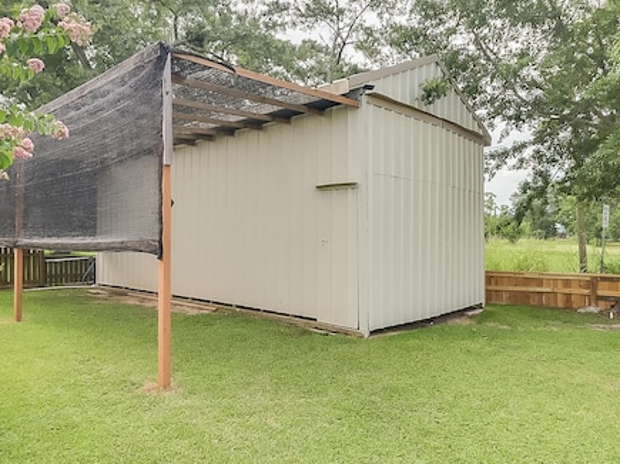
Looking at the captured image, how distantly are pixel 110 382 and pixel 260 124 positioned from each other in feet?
12.4

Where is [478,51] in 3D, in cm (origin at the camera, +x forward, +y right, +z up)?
(737, 257, 280)

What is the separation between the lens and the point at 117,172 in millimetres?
3490

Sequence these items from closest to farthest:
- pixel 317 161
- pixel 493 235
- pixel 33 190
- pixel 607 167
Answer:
pixel 33 190 < pixel 317 161 < pixel 607 167 < pixel 493 235

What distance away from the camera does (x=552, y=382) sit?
3615 millimetres

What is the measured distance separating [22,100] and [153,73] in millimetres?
8918

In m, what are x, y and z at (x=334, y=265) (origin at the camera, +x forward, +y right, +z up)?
(5.16, 0.26, -0.38)

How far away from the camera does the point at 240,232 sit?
6.22 m

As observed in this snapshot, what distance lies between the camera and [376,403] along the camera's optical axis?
3047mm

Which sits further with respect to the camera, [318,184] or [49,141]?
[318,184]

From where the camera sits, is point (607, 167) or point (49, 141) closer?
point (49, 141)

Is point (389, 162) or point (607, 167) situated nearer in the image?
point (389, 162)

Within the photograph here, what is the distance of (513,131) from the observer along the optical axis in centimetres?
849

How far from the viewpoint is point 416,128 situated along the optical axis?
572cm

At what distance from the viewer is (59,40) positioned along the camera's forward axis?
1.24 metres

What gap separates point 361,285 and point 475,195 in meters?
2.99

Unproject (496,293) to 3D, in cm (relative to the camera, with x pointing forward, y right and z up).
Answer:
(767, 296, -100)

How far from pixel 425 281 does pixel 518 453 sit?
338 centimetres

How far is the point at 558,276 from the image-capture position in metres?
7.06

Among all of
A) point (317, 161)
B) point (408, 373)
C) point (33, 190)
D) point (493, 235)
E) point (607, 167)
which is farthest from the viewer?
point (493, 235)

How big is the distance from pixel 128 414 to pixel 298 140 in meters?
3.81

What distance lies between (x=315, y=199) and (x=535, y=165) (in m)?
5.17

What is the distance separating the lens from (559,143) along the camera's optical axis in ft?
26.8
